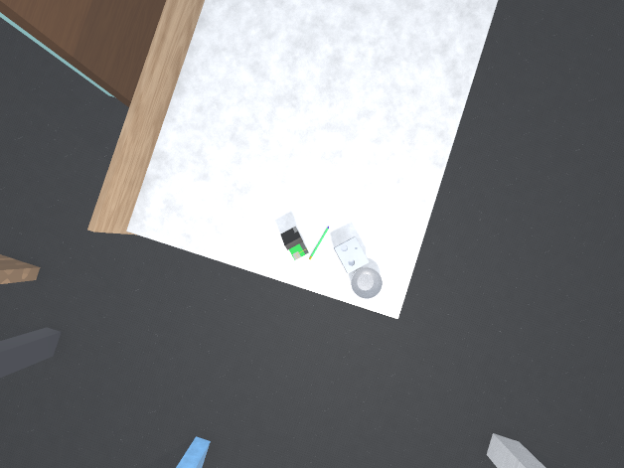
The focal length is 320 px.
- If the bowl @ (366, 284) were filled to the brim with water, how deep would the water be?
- About 2.9 cm
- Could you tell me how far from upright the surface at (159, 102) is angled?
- About 0°
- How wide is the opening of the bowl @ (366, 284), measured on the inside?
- About 10.3 cm
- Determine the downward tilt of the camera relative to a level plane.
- About 87°
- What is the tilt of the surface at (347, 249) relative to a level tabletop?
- About 5°
